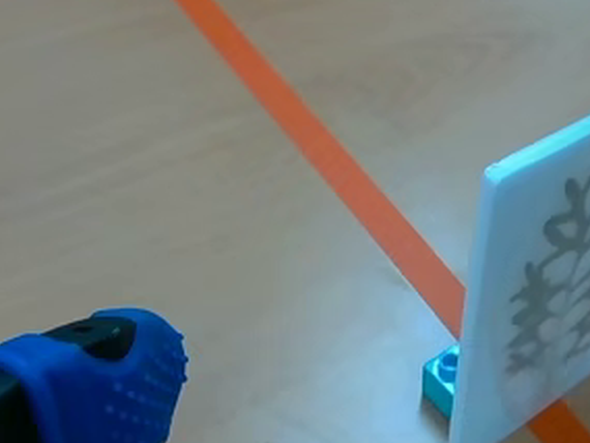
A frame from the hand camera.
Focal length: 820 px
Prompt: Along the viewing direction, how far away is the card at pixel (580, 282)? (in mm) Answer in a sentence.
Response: From the viewpoint of this photo, the card at pixel (580, 282) is 255 millimetres away.

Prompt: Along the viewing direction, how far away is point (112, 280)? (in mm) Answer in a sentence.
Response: From the viewpoint of this photo, point (112, 280) is 372 millimetres away.

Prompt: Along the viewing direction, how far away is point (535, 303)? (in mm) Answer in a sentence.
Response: From the viewpoint of this photo, point (535, 303) is 246 millimetres away.

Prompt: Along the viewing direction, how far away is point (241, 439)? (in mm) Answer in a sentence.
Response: From the viewpoint of this photo, point (241, 439) is 315 millimetres away.

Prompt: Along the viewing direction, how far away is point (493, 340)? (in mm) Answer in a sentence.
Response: From the viewpoint of this photo, point (493, 340) is 245 millimetres away.

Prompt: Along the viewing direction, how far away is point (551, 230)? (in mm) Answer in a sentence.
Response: From the viewpoint of this photo, point (551, 230) is 223 millimetres away.

